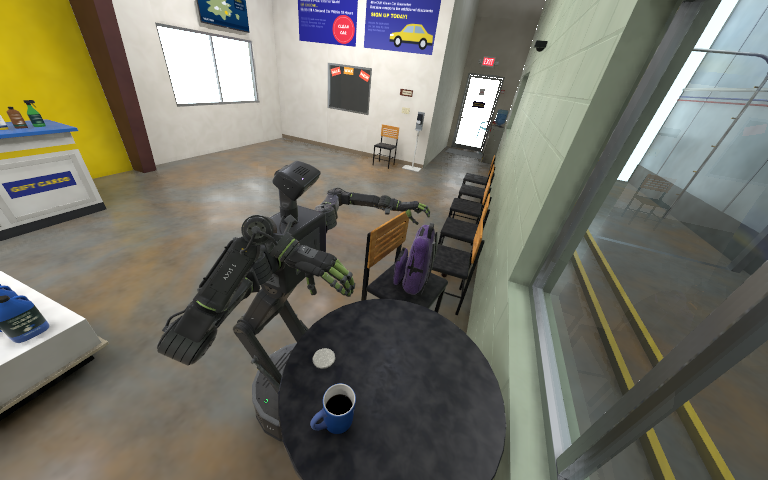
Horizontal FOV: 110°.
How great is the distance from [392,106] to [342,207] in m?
3.23

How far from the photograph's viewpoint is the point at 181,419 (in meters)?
1.57

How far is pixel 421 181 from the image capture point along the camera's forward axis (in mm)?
5658

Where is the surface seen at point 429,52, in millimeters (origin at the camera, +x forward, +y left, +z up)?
(5332, -899, 3704)

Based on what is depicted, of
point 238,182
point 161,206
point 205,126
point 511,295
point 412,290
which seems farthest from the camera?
point 205,126

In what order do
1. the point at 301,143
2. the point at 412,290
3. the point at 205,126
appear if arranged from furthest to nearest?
the point at 301,143
the point at 205,126
the point at 412,290

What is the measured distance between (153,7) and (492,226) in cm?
594.8

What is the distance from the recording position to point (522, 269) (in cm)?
131.2

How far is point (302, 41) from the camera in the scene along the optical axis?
6133 mm

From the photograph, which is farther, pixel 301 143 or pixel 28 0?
pixel 301 143

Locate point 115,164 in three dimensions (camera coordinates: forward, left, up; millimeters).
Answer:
(4256, 4234, 1191)

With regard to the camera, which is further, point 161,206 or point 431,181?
point 431,181

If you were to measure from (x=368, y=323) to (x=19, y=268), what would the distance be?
3.48m

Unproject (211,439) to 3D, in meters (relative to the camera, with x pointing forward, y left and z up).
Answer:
(1.505, 0.962, -1.113)

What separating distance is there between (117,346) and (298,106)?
21.365 feet

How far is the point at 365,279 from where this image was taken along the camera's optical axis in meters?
1.64

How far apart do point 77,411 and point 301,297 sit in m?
1.44

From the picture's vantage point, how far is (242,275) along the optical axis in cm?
59.1

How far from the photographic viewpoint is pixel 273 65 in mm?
6522

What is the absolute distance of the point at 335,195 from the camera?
1.48 meters

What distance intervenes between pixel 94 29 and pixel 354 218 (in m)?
4.04

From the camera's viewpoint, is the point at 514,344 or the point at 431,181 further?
the point at 431,181

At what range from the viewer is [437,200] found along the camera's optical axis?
486.6 centimetres
